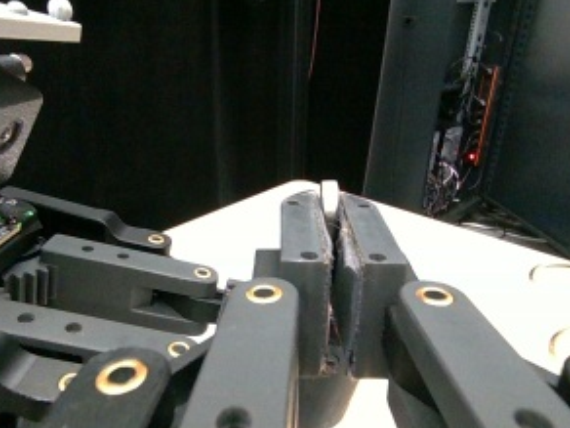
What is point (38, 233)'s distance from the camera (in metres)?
0.121

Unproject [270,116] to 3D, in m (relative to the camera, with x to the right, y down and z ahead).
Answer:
(-0.053, -0.356, 1.550)

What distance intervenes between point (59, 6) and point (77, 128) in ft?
3.608

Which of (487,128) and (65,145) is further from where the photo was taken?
(487,128)

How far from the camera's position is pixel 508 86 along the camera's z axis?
5.794ft

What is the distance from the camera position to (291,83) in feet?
4.764

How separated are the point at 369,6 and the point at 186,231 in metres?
1.075

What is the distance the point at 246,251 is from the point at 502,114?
1.705 metres

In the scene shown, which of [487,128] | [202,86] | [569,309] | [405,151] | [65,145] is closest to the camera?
[569,309]

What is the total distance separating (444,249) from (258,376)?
483mm

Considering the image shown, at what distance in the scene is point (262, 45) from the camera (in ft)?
4.694

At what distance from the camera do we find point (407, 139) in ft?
5.055

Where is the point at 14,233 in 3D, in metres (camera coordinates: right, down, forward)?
(-0.071, 0.005, 0.111)

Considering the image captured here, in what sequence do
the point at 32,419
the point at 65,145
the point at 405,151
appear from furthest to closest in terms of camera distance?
the point at 405,151 > the point at 65,145 > the point at 32,419

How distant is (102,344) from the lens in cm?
9.0

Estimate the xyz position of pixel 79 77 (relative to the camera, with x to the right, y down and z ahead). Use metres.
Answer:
(-0.513, -0.340, 1.055)

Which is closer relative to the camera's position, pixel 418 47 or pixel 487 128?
pixel 418 47

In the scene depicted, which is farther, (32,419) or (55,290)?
(55,290)

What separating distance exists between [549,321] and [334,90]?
120.7cm

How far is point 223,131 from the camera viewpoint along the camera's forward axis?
1.433m

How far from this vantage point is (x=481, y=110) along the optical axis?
1.848 meters

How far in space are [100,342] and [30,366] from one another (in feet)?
0.045

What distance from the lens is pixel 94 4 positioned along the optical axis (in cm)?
102.8
